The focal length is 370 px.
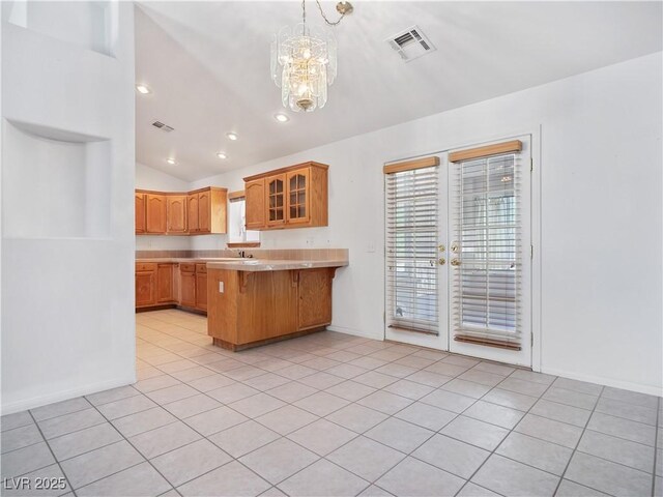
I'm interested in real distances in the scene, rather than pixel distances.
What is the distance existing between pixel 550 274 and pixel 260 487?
2.80 meters

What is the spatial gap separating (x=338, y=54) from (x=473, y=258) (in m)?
2.30

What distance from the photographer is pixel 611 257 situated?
2.87m

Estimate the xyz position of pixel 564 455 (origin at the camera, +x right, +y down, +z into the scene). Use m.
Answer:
(1.24, 1.10, 1.96)

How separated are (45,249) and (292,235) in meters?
3.18

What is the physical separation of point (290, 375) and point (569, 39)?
3415mm

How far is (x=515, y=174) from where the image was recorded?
3.35 m

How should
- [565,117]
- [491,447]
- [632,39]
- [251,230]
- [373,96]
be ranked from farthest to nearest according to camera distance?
[251,230] → [373,96] → [565,117] → [632,39] → [491,447]

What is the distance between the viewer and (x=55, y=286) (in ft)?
8.75

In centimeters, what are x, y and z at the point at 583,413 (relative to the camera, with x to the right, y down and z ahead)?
(167, 110, 244)

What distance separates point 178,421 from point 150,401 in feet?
1.52

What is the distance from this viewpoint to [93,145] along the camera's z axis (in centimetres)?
297

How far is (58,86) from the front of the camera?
269 cm

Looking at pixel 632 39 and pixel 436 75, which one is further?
pixel 436 75

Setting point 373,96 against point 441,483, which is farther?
point 373,96

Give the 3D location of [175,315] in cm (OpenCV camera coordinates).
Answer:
(-264, 113, 622)

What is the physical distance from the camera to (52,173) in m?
2.89

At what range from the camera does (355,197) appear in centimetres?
461

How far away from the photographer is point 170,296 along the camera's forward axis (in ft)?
22.2

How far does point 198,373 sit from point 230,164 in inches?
156

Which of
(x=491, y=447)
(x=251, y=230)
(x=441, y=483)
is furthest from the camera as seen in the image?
(x=251, y=230)

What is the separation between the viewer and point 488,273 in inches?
138

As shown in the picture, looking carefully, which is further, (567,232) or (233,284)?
(233,284)
